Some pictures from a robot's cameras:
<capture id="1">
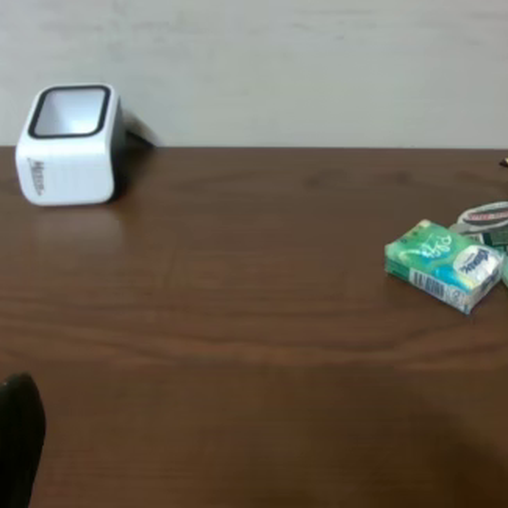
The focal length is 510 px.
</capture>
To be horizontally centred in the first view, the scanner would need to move right.
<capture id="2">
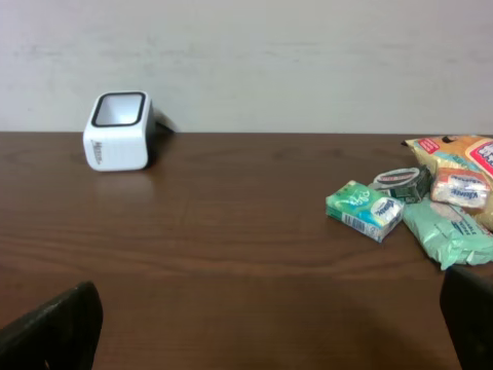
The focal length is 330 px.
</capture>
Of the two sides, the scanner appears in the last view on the left.
